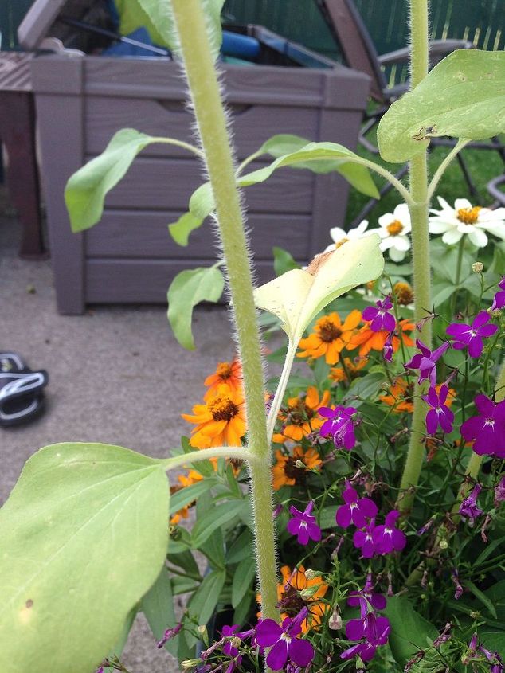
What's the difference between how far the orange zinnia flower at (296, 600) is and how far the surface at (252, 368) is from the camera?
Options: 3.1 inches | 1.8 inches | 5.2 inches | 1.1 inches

5.2 inches

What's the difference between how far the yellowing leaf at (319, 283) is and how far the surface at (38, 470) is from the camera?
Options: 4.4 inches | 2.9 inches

4.4 inches

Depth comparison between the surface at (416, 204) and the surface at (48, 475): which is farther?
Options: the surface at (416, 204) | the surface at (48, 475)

the surface at (416, 204)

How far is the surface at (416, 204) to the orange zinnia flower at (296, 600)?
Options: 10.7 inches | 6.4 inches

10.7 inches

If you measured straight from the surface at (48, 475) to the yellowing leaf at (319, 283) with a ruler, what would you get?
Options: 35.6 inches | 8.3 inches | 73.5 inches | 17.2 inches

8.3 inches

